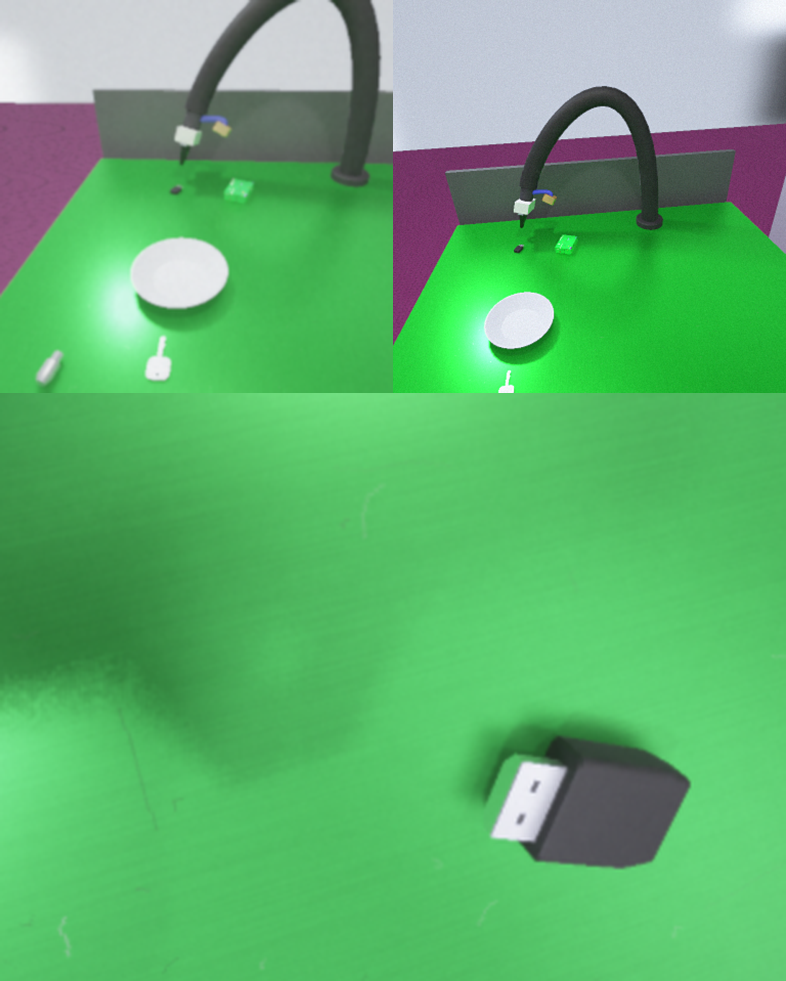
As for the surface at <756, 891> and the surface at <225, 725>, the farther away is the surface at <756, 891>.
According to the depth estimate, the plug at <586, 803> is 15.5 cm from the camera.
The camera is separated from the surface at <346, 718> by 14.2 cm.
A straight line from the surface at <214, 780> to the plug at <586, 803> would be 6.0 cm long.
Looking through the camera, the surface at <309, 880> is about 15.2 cm away.
